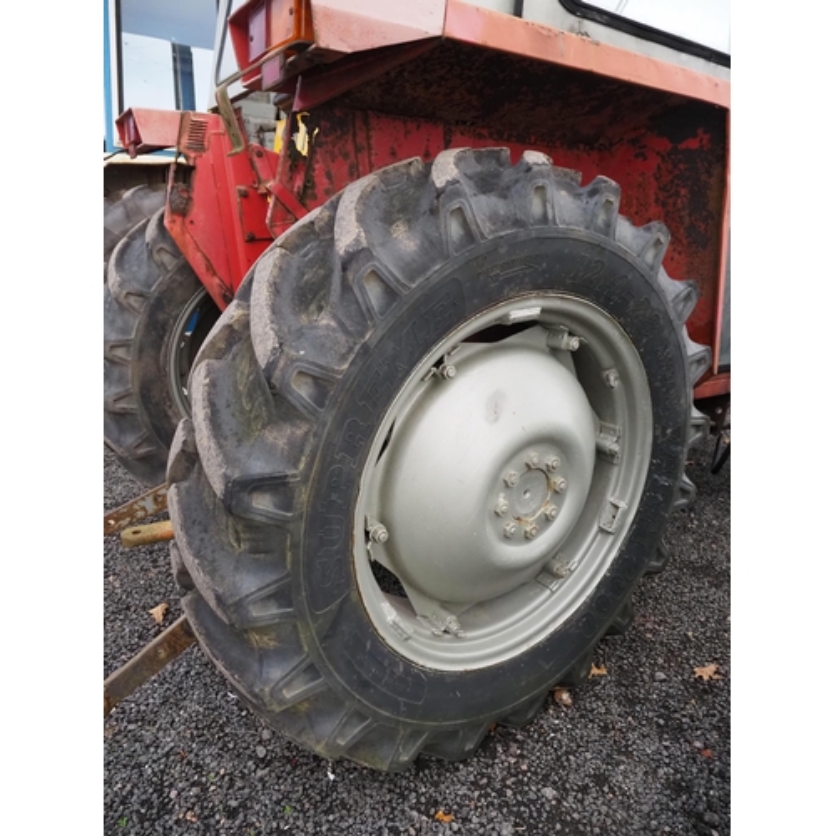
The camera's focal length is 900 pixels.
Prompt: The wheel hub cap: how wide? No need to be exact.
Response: 0.6 m.

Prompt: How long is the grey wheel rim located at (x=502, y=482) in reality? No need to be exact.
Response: 1.0 m.

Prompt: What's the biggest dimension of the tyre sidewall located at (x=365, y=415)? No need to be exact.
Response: 1.1 m.

